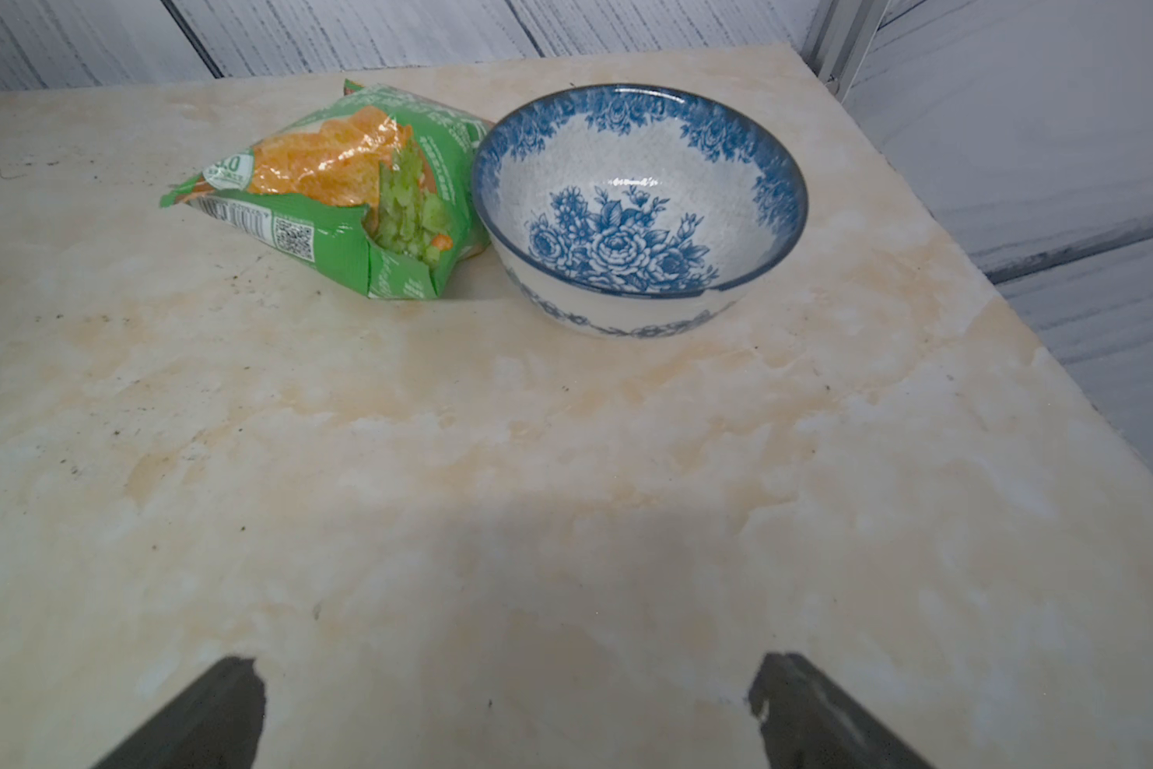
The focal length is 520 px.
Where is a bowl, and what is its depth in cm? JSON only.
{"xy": [641, 203], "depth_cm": 23.2}
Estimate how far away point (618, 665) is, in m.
0.15
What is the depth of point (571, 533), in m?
0.17
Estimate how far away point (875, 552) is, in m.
0.17
